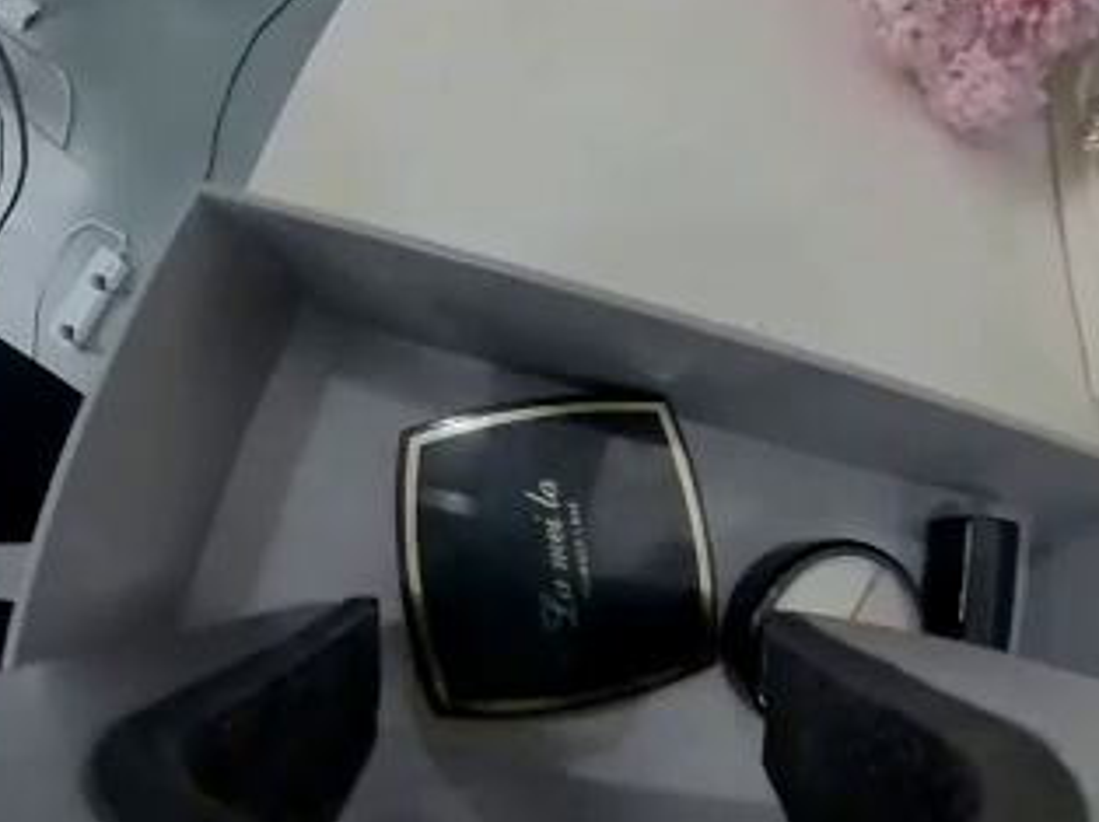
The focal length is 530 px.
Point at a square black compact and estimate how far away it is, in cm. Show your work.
Position in the image: (554, 550)
Edges: (402, 580), (706, 529)
Apparent span = √((706 − 402)² + (580 − 529)²) = 308 px
True span ≈ 6.5 cm
Distance from the camera = focal length × true span / apparent span = 530 × 6.5 / 308 = 11.2 cm
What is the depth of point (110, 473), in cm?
8.2
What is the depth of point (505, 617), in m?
0.100
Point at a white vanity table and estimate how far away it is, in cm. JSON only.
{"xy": [600, 110], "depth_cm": 16.2}
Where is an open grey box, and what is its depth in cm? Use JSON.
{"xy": [173, 431], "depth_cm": 9.9}
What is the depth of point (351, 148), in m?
0.157
